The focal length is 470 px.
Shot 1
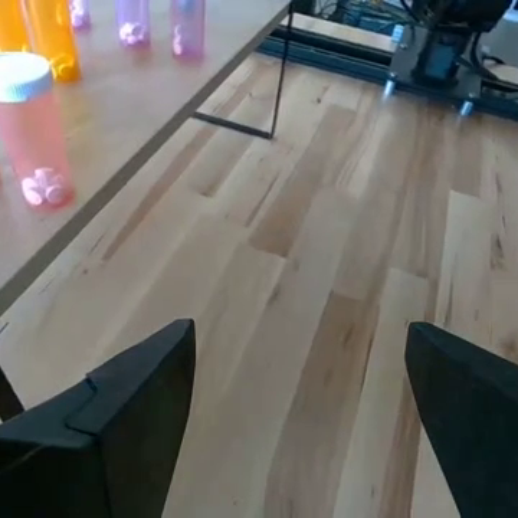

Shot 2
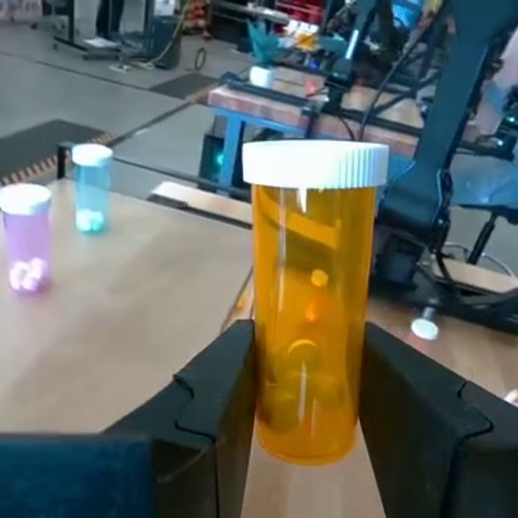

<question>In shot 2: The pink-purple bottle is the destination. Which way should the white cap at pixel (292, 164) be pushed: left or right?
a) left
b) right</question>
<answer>a)</answer>
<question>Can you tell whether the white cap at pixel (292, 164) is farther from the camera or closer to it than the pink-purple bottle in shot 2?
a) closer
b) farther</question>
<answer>a)</answer>
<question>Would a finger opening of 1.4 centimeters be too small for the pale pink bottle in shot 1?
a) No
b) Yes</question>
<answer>b)</answer>
